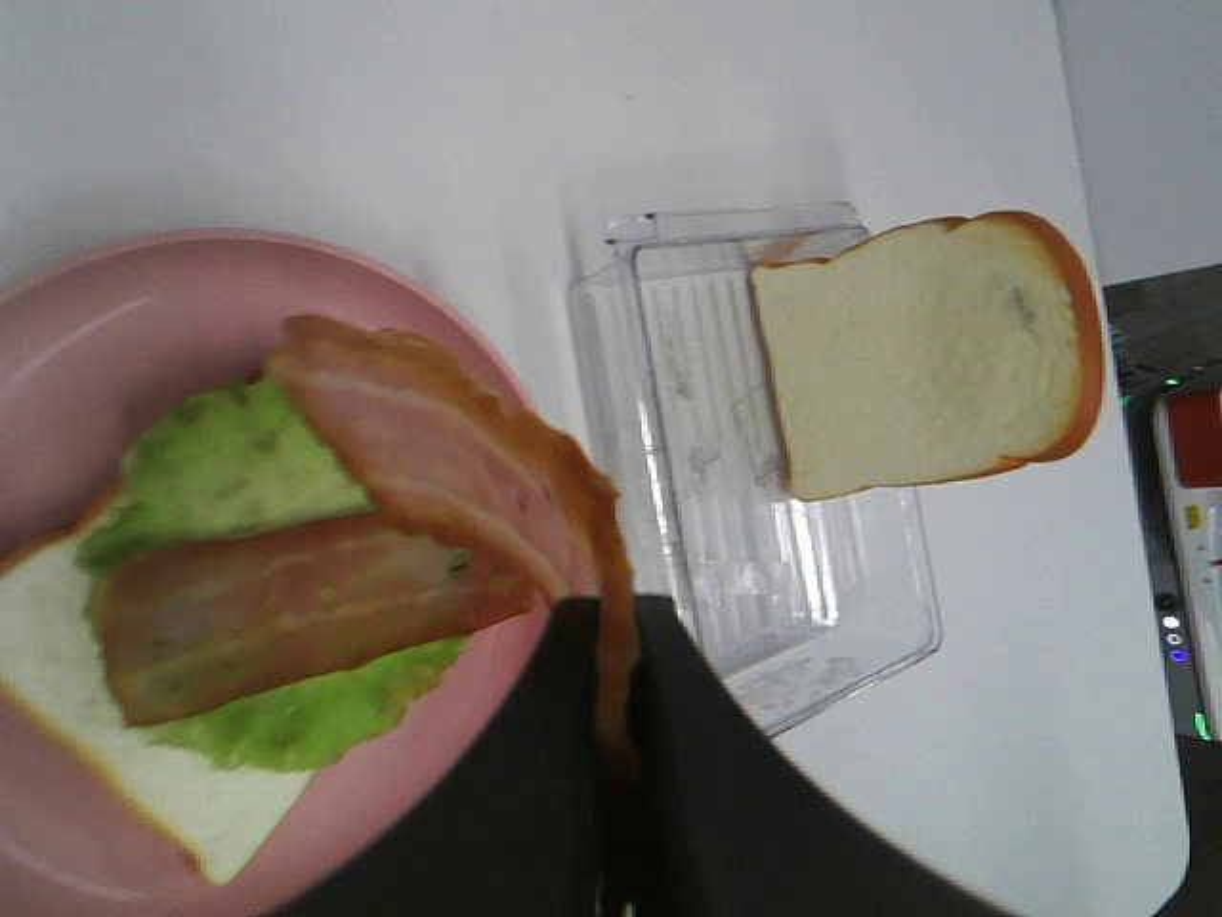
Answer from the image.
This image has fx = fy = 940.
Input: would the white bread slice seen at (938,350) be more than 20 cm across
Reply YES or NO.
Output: NO
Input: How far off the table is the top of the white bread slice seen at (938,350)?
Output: It reaches 13.4 cm.
